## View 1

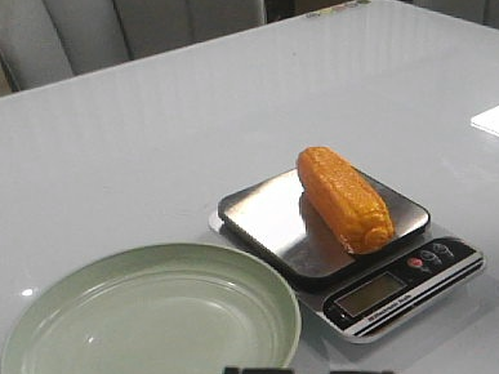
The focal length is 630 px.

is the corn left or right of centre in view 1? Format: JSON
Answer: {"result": "right"}
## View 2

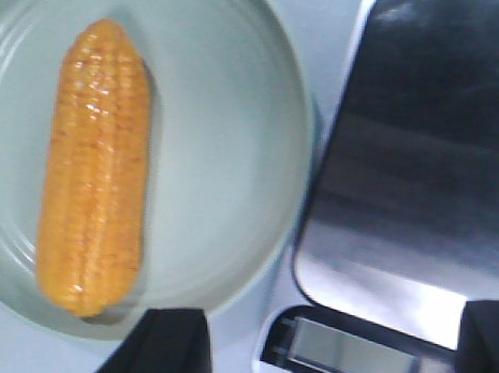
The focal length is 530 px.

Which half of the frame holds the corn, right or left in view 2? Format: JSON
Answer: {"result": "left"}
